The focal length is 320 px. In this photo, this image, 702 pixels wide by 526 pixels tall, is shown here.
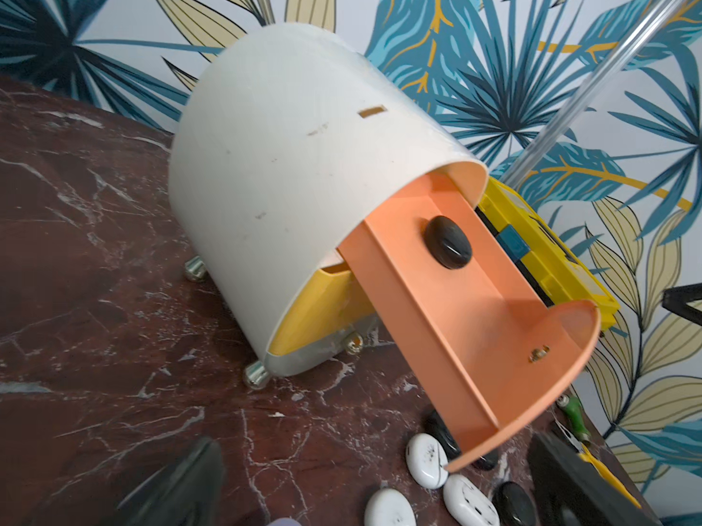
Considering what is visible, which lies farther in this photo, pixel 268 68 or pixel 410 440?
pixel 410 440

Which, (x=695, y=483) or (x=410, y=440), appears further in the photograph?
(x=695, y=483)

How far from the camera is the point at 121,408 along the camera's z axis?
0.250m

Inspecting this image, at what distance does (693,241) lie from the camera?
0.561m

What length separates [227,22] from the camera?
459mm

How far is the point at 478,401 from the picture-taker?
15.7 centimetres

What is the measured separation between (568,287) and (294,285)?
0.516m

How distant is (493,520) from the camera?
31.8 centimetres

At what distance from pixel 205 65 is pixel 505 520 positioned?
0.673 meters

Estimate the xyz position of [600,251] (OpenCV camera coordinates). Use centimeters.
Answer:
(55.9, -2.3, 68.3)

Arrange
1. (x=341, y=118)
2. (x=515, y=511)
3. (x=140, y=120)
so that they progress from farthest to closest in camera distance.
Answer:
(x=140, y=120) → (x=515, y=511) → (x=341, y=118)

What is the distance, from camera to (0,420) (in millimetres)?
216

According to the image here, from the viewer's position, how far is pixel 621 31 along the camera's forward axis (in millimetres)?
671

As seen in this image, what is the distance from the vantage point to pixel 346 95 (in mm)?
214

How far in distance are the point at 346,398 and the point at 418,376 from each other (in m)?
0.197

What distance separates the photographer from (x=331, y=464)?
0.982 feet

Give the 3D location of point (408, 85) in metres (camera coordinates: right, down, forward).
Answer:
(0.110, -0.314, 0.605)

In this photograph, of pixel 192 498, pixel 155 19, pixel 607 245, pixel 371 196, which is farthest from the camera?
pixel 607 245

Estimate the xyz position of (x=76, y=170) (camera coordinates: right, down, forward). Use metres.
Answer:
(-0.292, -0.092, 0.368)

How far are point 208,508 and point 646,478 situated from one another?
851 mm

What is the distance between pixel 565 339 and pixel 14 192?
1.561 feet

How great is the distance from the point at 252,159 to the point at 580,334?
0.235 m

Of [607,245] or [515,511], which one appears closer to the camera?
[515,511]
